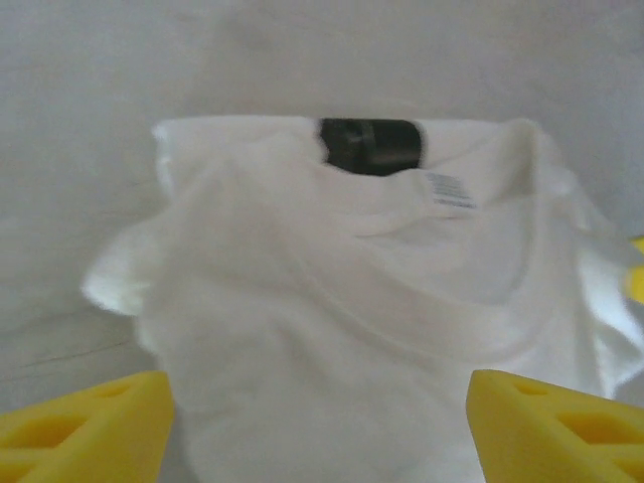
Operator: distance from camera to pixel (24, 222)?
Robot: 12.5 cm
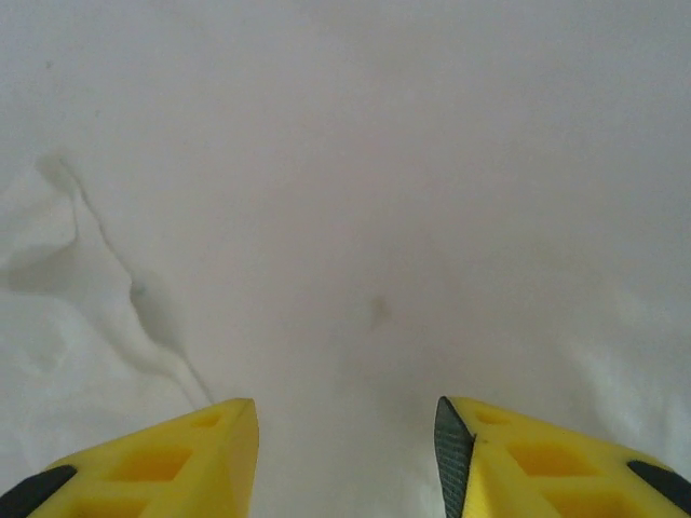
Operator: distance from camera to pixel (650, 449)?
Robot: 9.3 cm
